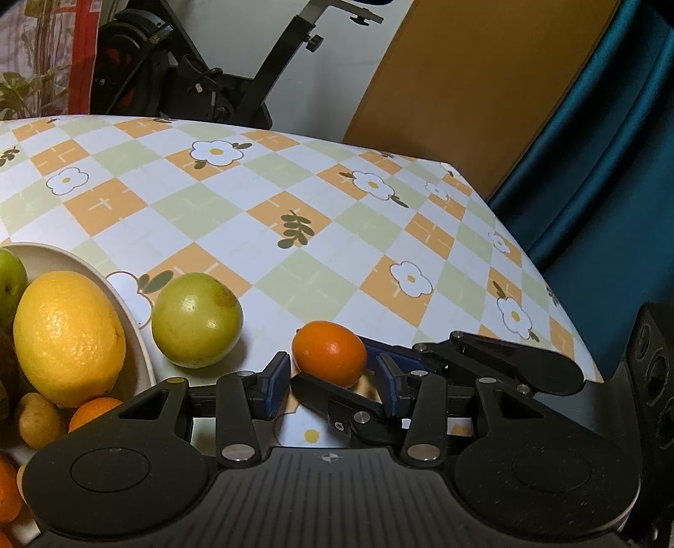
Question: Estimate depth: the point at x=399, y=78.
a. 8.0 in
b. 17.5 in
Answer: b

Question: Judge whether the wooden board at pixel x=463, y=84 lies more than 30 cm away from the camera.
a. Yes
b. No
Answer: a

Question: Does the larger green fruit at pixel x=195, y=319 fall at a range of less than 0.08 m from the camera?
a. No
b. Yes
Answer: a

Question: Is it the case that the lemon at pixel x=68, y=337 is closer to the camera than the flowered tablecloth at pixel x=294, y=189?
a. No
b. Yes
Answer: b

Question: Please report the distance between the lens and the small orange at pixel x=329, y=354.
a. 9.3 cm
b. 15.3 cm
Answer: b

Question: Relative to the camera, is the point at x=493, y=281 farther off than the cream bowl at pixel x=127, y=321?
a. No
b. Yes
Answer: b

